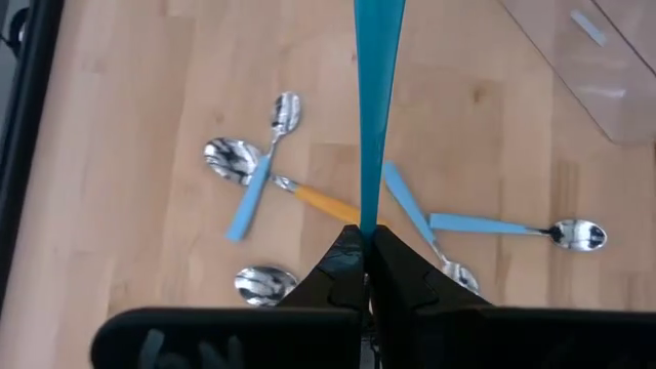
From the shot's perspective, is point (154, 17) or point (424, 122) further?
point (154, 17)

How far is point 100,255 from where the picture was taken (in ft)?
1.108

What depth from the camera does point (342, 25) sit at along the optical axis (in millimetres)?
346

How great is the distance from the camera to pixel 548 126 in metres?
0.320

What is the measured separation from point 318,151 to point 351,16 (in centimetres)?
14.7

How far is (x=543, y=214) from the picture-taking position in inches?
12.26

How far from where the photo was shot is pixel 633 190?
30.8 cm

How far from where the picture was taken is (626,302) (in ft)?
0.978

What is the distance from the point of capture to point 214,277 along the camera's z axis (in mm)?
327

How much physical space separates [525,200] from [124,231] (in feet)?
1.311

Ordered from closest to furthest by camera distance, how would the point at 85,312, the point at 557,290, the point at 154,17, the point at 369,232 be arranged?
the point at 369,232 → the point at 557,290 → the point at 85,312 → the point at 154,17

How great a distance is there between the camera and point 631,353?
0.116 feet

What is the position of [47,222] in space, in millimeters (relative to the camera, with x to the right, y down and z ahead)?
(-298, 37, 346)

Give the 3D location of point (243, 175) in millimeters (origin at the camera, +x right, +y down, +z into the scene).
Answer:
(-84, -11, 321)

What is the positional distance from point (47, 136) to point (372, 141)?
0.414 metres

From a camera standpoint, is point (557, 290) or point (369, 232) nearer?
point (369, 232)

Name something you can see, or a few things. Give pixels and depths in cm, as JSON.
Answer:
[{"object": "blue-handled spoon", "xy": [371, 92], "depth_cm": 9.0}]

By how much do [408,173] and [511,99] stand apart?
12.6cm
